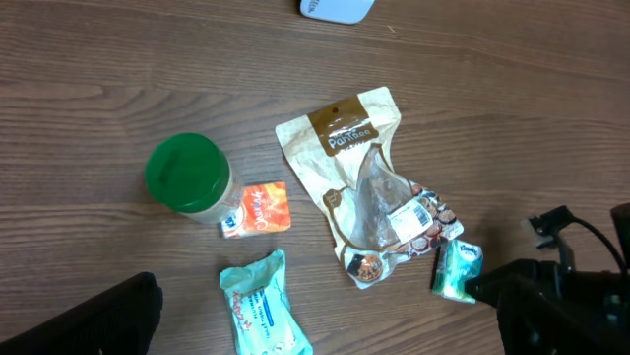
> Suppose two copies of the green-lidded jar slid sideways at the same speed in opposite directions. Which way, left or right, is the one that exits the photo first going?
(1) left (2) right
1
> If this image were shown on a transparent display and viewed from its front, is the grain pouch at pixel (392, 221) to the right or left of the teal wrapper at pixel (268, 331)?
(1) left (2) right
2
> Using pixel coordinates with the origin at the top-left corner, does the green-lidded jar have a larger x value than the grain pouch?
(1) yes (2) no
2
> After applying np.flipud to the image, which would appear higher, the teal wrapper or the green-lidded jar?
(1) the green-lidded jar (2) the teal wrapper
2
